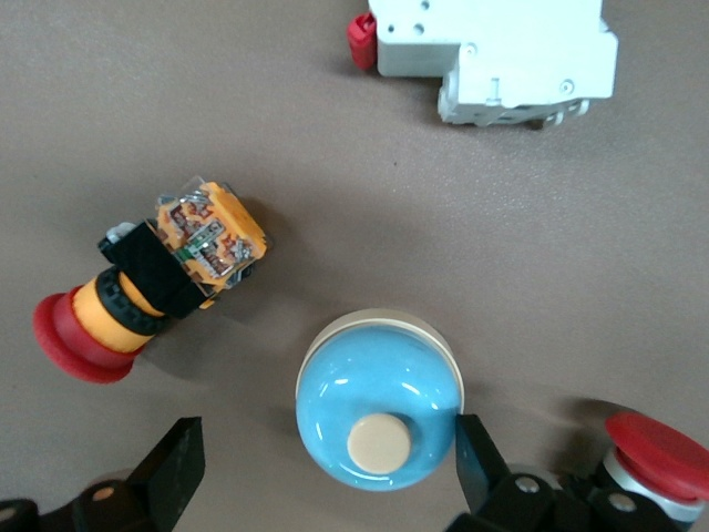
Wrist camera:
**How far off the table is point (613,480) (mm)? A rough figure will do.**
29

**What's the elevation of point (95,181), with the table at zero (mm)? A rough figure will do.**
0

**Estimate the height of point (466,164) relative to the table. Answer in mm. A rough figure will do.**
0

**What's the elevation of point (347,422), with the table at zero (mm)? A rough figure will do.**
36

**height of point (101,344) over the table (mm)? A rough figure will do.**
31

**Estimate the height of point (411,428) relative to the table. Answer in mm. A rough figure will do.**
35

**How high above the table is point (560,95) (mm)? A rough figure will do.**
34

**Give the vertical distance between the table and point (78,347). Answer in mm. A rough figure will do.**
34

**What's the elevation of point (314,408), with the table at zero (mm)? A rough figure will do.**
32

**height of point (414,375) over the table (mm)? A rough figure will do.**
30

